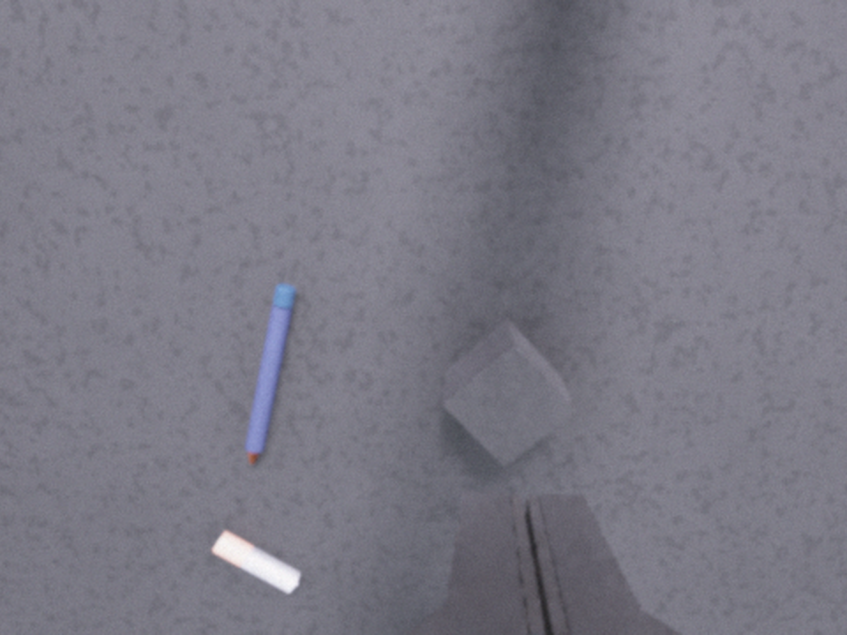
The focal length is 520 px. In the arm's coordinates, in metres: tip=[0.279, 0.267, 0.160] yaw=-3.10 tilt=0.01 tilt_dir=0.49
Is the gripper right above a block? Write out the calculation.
Block: pixel (507, 394)
Spot straight below the gripper: (489, 301)
Error right in the picture ≈ 0.007 m
Error up in the picture ≈ -0.028 m
Picture right, in the arm's axes = (cos(yaw), sin(yaw)) = (cos(-3.10), sin(-3.10)) = (-0.999, -0.042)
Picture up, in the arm's axes = (-sin(yaw), cos(yaw)) = (0.042, -0.999)
Move = error right × picture right + error up × picture up = 0.007 × (-0.999, -0.042) + (-0.028) × (0.042, -0.999) = (-0.008, 0.028) m
New position = tip + move = (0.279, 0.267) + (-0.008, 0.028) = (0.271, 0.295) m
Distance to move = √((-0.008)² + 0.028²) = 0.029 m
Lined up (within 0.02 m)? 0.029 ≥ 0.02, so no
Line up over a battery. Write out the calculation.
Battery: pixel (256, 561)
Spot straight below the gripper: (489, 301)
Error right in the picture ≈ -0.111 m
Error up in the picture ≈ -0.136 m
Picture right, in the arm's axes = (cos(yaw), sin(yaw)) = (cos(-3.10), sin(-3.10)) = (-0.999, -0.042)
Picture up, in the arm's axes = (-sin(yaw), cos(yaw)) = (0.042, -0.999)
Move = error right × picture right + error up × picture up = -0.111 × (-0.999, -0.042) + (-0.136) × (0.042, -0.999) = (0.105, 0.141) m
New position = tip + move = (0.279, 0.267) + (0.105, 0.141) = (0.384, 0.408) m
Distance to move = √(0.105² + 0.141²) = 0.176 m
Lined up already (within 0.02 m)? 0.176 ≥ 0.02, so no
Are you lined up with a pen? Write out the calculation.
Pen: pixel (270, 371)
Spot straight below the gripper: (489, 301)
Error right in the picture ≈ -0.096 m
Error up in the picture ≈ -0.034 m
Picture right, in the arm's axes = (cos(yaw), sin(yaw)) = (cos(-3.10), sin(-3.10)) = (-0.999, -0.042)
Picture up, in the arm's axes = (-sin(yaw), cos(yaw)) = (0.042, -0.999)
Move = error right × picture right + error up × picture up = -0.096 × (-0.999, -0.042) + (-0.034) × (0.042, -0.999) = (0.094, 0.038) m
New position = tip + move = (0.279, 0.267) + (0.094, 0.038) = (0.373, 0.305) m
Distance to move = √(0.094² + 0.038²) = 0.101 m
Lined up (within 0.02 m)? 0.101 ≥ 0.02, so no
